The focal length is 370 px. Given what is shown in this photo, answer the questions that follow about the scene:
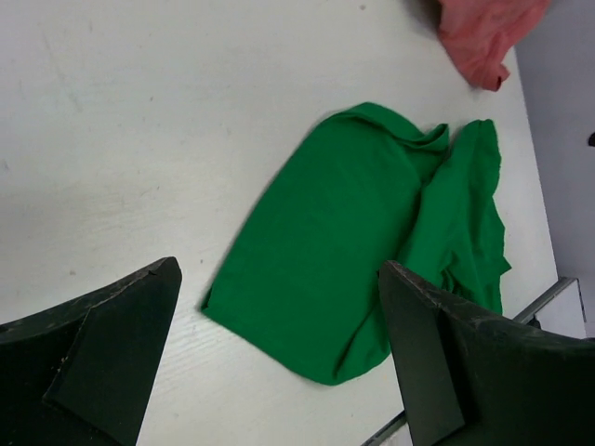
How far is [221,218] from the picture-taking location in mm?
319

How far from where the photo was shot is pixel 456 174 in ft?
1.461

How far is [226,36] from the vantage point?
1.090ft

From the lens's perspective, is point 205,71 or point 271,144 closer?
point 205,71

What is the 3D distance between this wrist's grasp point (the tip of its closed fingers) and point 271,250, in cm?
19.3

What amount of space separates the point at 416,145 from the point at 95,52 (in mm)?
351

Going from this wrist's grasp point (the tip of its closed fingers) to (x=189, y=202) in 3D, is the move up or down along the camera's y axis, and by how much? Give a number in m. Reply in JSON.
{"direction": "up", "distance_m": 0.037}

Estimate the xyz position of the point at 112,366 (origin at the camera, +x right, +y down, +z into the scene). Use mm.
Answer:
(-47, 37, 96)

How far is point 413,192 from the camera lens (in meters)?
0.438

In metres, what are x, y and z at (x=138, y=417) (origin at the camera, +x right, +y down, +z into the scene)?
(-0.048, 0.060, 0.113)

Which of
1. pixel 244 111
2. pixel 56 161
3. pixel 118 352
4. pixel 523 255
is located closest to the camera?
pixel 118 352

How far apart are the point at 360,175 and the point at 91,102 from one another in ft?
0.887

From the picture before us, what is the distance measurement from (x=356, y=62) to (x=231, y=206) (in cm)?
23.9

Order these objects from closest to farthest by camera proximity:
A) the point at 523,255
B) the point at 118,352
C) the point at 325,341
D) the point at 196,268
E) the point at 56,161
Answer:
1. the point at 118,352
2. the point at 56,161
3. the point at 196,268
4. the point at 325,341
5. the point at 523,255

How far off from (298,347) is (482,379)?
29.8 cm

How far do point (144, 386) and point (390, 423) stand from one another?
386 mm

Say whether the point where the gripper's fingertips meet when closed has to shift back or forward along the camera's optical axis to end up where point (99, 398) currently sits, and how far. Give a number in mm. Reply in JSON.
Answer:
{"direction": "back", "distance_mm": 59}

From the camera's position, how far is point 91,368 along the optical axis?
87 mm

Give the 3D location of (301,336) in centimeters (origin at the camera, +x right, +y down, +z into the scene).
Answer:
(1.1, 10.7, 35.5)

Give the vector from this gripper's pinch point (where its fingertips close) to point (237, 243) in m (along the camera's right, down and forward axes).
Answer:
(-0.041, -0.001, 0.173)

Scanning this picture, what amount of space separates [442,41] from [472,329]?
0.560 meters

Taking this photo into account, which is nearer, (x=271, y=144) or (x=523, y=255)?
(x=271, y=144)

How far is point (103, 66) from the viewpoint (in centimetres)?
27.3

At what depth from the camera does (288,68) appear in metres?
0.369

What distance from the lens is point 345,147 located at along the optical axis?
40.0 centimetres

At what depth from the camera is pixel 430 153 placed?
1.551 ft

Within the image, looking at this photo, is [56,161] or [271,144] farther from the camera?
[271,144]
